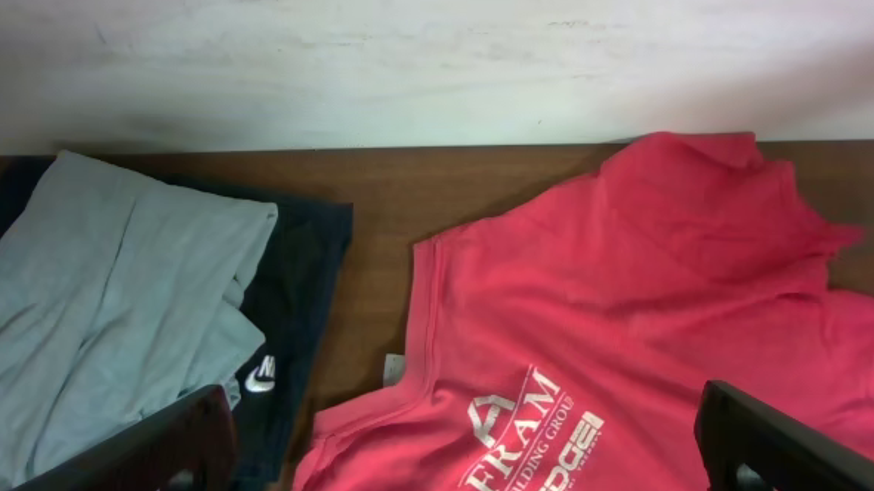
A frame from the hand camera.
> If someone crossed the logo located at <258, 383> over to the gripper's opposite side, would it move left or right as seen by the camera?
right
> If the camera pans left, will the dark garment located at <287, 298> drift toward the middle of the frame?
yes
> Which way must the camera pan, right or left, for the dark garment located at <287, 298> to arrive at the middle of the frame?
left
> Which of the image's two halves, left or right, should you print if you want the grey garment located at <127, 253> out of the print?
right
